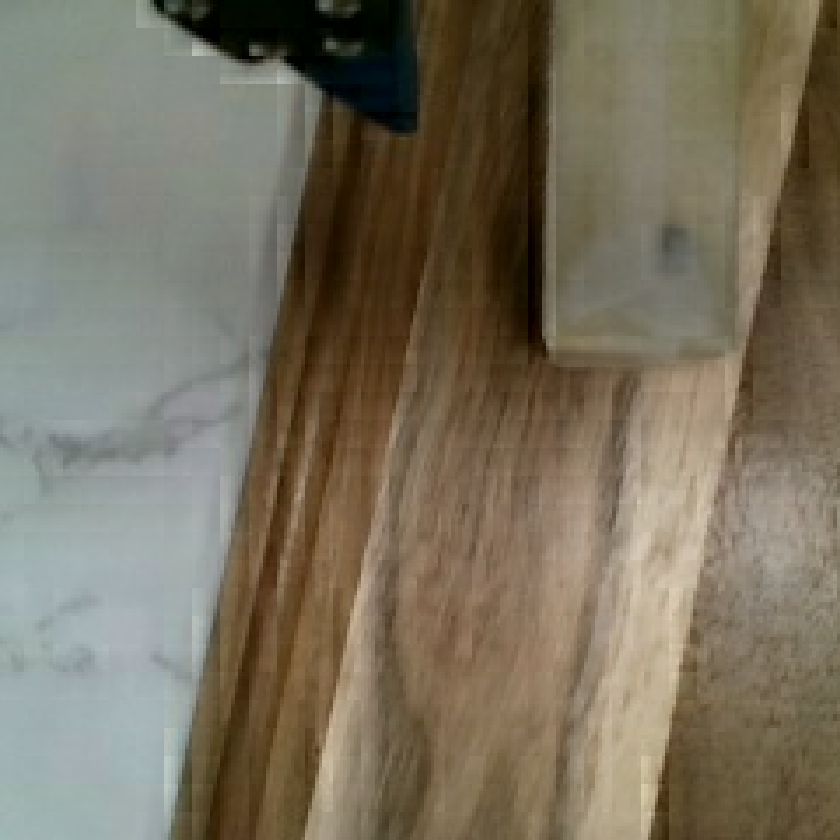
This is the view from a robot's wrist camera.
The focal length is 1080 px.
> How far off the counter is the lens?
22.3 cm
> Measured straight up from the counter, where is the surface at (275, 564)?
1.5 cm
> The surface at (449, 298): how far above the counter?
1.5 cm
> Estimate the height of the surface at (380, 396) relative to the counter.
1.5 cm
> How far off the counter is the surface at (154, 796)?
0.0 cm
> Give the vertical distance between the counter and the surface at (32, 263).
0.0 cm
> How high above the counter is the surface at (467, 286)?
1.5 cm
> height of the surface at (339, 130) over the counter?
1.6 cm
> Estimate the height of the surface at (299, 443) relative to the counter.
1.5 cm
